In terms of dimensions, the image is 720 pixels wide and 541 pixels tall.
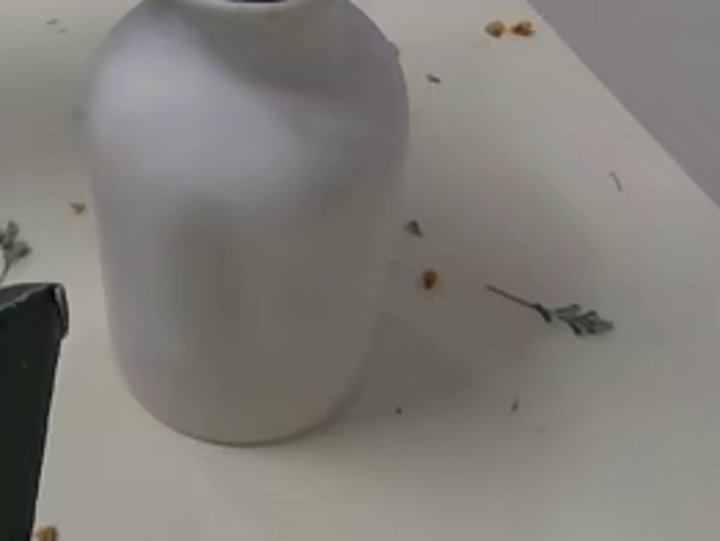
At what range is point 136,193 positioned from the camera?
23.9cm

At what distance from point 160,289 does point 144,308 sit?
0.51 inches

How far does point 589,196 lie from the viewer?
1.240 ft

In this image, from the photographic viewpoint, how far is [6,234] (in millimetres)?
336

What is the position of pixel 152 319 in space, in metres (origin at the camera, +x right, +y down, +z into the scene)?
(-0.052, 0.012, 0.270)

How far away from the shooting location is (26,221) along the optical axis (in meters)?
0.341

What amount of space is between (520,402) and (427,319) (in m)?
0.038

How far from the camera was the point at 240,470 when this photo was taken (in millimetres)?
297

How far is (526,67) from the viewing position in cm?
41.8

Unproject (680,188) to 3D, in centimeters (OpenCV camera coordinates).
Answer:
(11.2, -3.0, 38.7)

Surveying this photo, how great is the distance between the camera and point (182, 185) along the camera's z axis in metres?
0.231

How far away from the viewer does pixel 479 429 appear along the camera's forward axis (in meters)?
0.314

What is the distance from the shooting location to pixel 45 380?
0.100 m

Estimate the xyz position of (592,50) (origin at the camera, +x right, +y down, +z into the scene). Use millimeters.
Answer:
(91, -87, 429)

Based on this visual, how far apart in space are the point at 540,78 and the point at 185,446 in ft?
0.671
